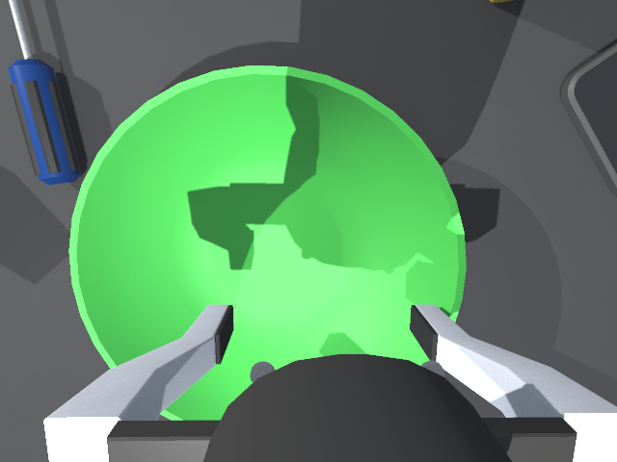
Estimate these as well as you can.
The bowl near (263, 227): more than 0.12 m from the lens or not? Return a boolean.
true
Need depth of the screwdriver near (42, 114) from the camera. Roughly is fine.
around 0.17 m
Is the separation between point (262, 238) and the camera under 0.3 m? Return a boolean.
true
